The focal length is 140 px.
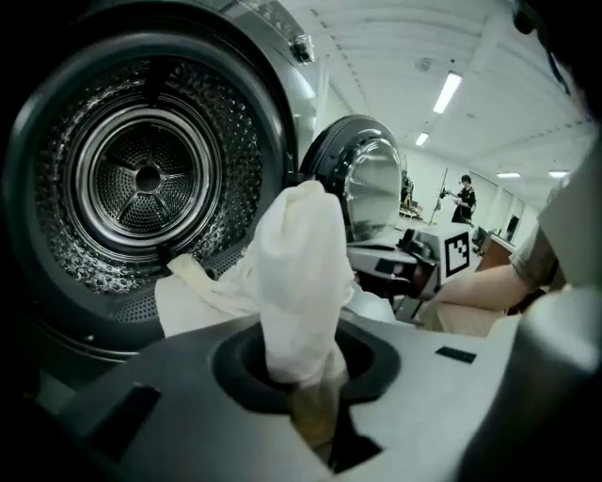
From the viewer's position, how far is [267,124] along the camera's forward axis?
0.193 m

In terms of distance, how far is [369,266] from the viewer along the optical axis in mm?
173

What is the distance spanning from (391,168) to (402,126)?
4748mm

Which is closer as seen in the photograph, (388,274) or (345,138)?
(388,274)

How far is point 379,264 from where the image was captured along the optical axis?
165 mm

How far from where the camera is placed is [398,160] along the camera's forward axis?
0.380m

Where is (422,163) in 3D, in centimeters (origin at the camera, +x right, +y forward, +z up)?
(393.5, 343.4, 248.6)

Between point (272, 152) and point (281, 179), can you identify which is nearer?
point (272, 152)

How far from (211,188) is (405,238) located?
0.688m

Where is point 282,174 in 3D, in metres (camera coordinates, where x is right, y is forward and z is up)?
(-0.039, 0.273, 0.133)

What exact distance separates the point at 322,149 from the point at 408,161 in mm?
5515

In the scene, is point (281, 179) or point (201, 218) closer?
point (281, 179)

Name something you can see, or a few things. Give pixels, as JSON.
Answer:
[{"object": "cream cloth", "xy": [295, 274]}]

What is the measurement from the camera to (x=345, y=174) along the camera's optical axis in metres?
0.279

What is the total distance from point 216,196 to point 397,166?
715mm

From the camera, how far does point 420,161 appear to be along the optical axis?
346.5 cm

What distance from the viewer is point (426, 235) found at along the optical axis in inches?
6.67

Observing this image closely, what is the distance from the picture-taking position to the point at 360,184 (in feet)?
1.014
